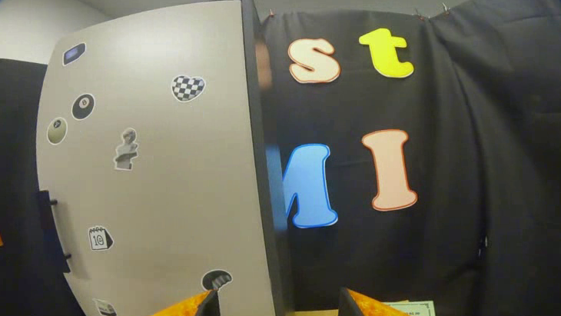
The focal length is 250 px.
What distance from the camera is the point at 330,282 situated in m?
0.733

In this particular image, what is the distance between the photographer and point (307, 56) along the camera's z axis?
857 mm

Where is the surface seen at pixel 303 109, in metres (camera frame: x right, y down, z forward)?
(0.076, -0.188, 0.819)

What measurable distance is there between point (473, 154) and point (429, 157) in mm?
171

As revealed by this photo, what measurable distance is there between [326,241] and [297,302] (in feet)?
0.939

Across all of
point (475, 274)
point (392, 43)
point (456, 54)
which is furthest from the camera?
point (392, 43)

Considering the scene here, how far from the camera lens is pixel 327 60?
85.5 cm

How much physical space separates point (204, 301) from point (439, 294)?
3.134ft

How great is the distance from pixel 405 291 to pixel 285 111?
85.8 centimetres

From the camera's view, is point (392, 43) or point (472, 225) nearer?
point (472, 225)

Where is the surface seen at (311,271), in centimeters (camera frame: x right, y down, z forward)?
(10.8, 42.8, 74.1)

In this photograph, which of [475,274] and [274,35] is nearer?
[475,274]

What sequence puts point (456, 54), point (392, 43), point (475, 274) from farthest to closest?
1. point (392, 43)
2. point (456, 54)
3. point (475, 274)

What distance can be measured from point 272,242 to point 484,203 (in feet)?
2.405

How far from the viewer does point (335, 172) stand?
78.5 cm

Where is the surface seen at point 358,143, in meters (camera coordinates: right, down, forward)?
(0.261, -0.061, 0.797)

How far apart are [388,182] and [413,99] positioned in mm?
372

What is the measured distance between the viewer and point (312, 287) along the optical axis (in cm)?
73.4

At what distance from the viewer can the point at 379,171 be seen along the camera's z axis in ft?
2.543

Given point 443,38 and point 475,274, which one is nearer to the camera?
point 475,274

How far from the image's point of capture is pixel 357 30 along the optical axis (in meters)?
0.884

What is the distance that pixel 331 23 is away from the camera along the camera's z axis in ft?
2.946

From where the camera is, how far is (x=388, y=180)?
30.19 inches
